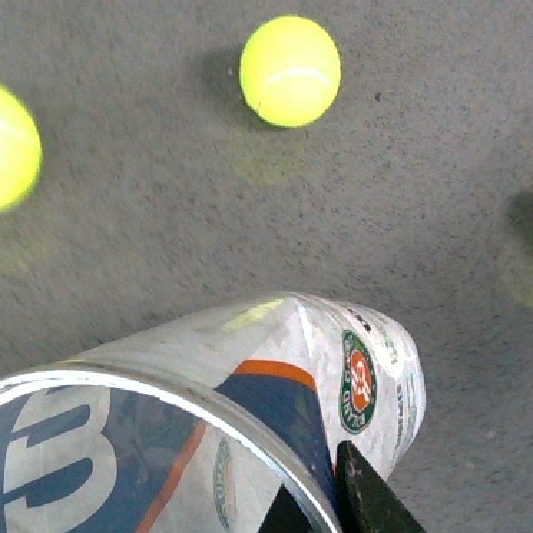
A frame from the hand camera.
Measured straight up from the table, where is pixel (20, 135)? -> It's 4.9 cm up.
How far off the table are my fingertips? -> The drop is 20.6 cm.
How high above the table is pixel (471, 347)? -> It's 0.0 cm up.
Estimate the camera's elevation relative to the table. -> The camera is at 30.2 cm.
